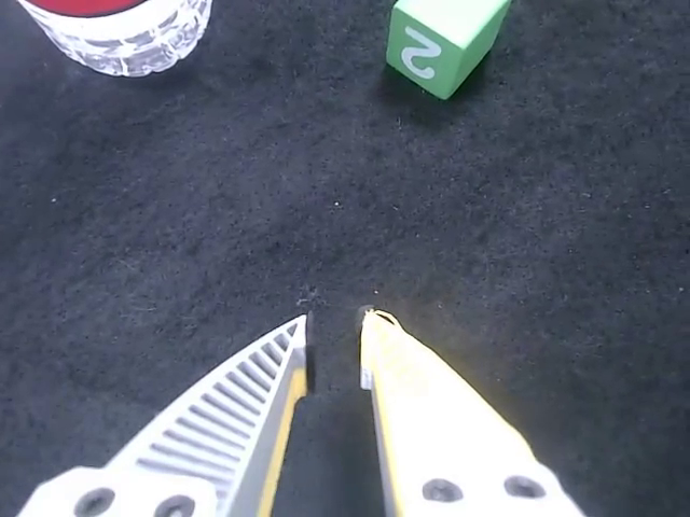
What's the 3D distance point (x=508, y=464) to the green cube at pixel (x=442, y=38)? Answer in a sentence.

The segment joining point (x=508, y=464) and the green cube at pixel (x=442, y=38) has a length of 12.2 centimeters.

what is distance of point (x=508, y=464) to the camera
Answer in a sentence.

Measured from the camera, point (x=508, y=464) is 7.9 centimeters away.

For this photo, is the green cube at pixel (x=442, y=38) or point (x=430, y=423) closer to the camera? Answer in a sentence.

Weighing the green cube at pixel (x=442, y=38) against point (x=430, y=423) for camera distance, the nearer is point (x=430, y=423).

